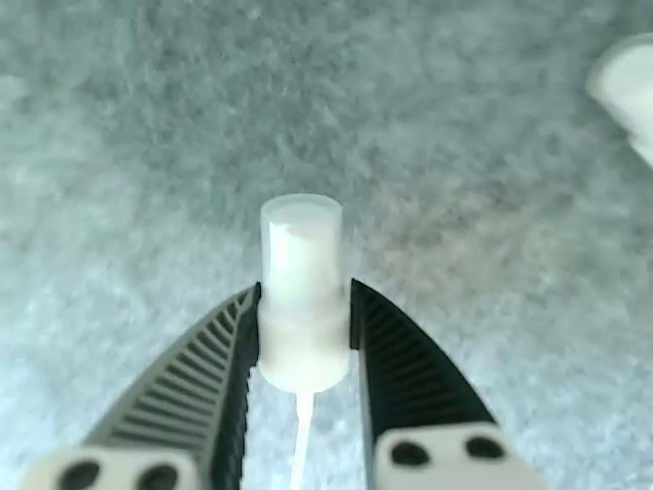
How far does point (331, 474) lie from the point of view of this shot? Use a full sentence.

From where the picture was taken, point (331, 474) is about 186 millimeters away.

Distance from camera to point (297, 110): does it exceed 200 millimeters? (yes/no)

No

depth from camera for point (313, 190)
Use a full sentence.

The distance between the camera and point (313, 190) comes out to 130 millimeters.

